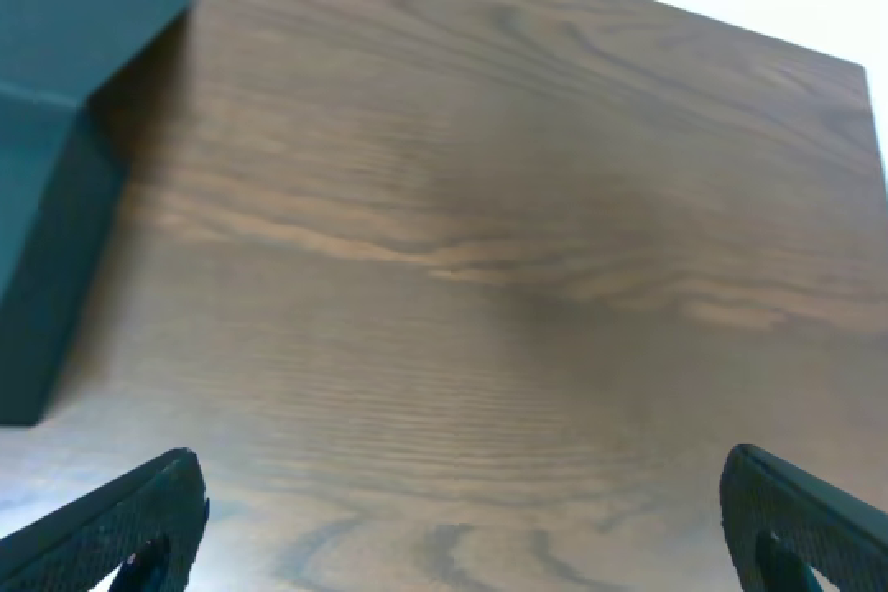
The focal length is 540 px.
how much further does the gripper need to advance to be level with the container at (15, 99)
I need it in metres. About 0.250 metres
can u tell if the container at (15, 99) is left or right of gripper Left
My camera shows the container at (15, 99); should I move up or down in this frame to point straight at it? Up
